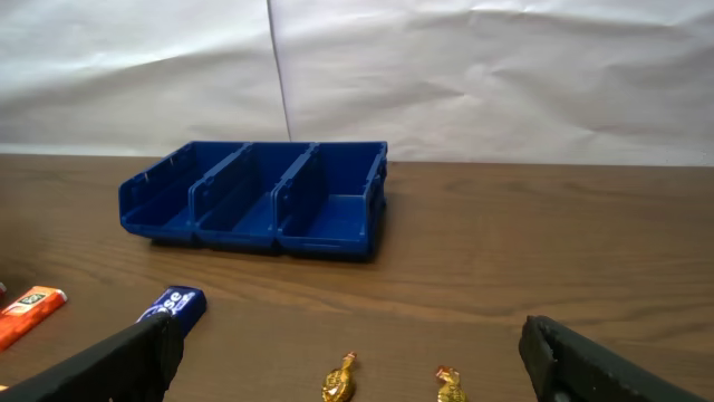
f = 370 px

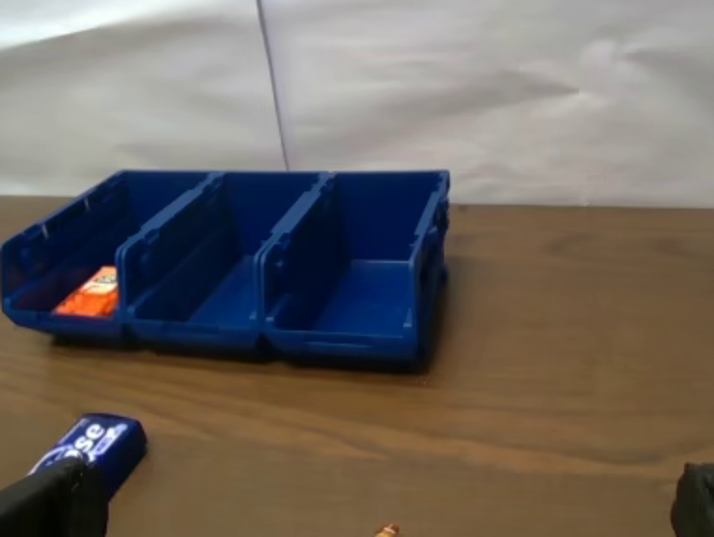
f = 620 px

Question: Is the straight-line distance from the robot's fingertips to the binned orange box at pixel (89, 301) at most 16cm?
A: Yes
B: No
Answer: B: No

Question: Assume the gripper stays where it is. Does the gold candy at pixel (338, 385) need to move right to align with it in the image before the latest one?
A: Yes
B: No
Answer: A: Yes

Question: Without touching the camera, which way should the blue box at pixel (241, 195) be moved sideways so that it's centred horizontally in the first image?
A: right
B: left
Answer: A: right

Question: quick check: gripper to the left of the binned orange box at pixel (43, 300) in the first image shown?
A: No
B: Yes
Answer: A: No

